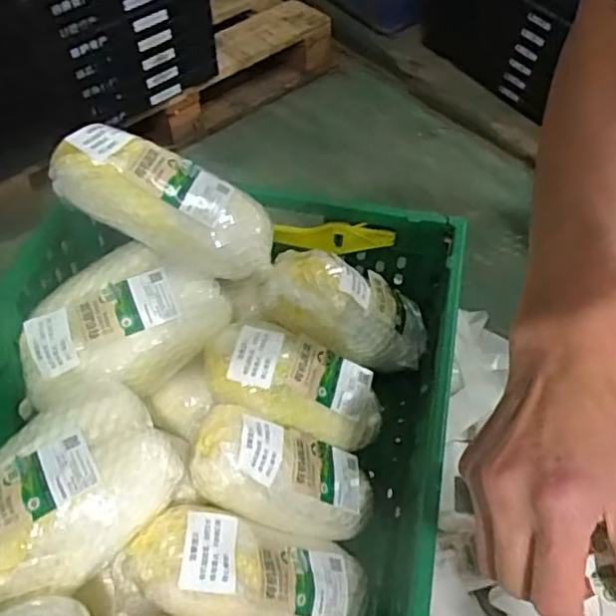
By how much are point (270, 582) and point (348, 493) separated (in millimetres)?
110

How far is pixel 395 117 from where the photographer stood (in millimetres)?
1542

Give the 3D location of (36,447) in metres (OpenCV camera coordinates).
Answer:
(-0.210, 0.107, 0.475)

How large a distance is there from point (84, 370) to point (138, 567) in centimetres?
17.6

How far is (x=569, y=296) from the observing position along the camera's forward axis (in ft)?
0.939

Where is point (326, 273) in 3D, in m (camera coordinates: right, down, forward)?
(0.017, -0.031, 0.561)

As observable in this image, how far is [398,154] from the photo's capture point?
1471 millimetres

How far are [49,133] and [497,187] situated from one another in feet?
3.223

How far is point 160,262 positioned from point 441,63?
1310 millimetres

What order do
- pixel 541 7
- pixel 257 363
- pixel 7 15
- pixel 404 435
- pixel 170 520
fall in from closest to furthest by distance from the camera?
1. pixel 170 520
2. pixel 257 363
3. pixel 404 435
4. pixel 7 15
5. pixel 541 7

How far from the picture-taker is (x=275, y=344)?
0.563m

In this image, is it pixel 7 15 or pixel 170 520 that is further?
pixel 7 15

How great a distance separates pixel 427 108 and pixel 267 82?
41.1 cm

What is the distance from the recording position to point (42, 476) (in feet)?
1.490

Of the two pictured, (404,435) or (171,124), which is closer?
(404,435)

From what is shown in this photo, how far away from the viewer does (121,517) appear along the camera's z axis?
45.1 cm

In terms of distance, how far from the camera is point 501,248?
1325 mm

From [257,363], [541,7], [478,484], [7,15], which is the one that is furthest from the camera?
[541,7]

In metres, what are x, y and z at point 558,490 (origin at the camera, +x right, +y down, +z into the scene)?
(0.097, 0.071, 0.238)

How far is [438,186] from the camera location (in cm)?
144.3

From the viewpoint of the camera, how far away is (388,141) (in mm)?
1487

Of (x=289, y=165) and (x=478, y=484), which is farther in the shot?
(x=289, y=165)

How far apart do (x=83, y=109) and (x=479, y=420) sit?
3.125 ft
